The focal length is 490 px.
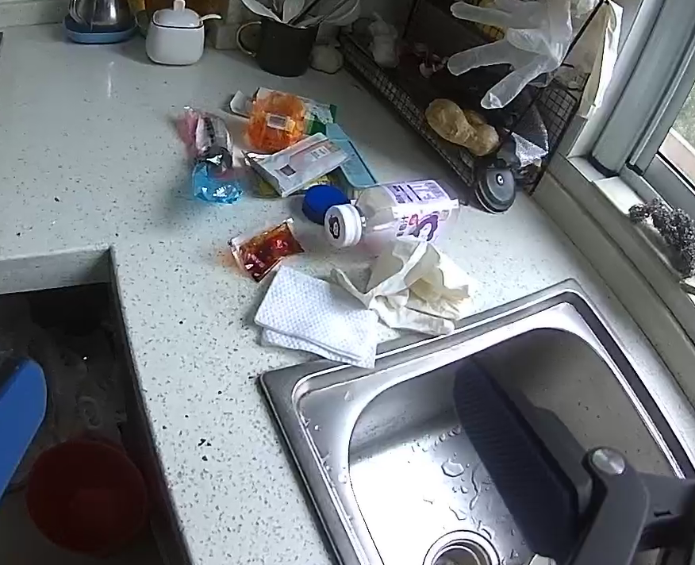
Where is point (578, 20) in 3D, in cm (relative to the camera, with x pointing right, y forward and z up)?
(26.7, 42.3, 26.5)

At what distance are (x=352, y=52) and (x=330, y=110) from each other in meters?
0.18

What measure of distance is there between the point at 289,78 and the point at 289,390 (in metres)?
0.50

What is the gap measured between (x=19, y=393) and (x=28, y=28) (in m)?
0.78

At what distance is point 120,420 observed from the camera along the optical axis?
0.75m

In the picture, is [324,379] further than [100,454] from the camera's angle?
No

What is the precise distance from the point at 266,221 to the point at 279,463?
0.23 m

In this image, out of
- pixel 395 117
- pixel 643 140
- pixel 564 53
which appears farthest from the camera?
pixel 395 117

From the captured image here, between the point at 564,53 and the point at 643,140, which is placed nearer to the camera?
the point at 564,53

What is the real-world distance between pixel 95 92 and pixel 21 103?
0.10 m

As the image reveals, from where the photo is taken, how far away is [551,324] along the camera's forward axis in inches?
18.78

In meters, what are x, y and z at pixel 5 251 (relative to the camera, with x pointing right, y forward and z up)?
(-0.278, 0.323, 0.018)

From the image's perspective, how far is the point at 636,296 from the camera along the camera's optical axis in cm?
51.9

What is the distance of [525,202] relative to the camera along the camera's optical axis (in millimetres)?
617

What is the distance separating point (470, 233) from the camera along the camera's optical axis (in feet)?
1.74

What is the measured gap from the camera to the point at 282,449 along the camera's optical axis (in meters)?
0.30

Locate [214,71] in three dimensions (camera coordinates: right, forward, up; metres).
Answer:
(-0.181, 0.609, 0.295)

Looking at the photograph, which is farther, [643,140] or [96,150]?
[643,140]

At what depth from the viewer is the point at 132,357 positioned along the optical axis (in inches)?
12.29

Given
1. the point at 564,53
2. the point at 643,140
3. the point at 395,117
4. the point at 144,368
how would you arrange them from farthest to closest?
the point at 395,117
the point at 643,140
the point at 564,53
the point at 144,368

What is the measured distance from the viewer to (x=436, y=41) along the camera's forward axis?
0.71 metres

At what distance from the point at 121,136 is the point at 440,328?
38.2cm

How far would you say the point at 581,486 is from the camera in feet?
0.25
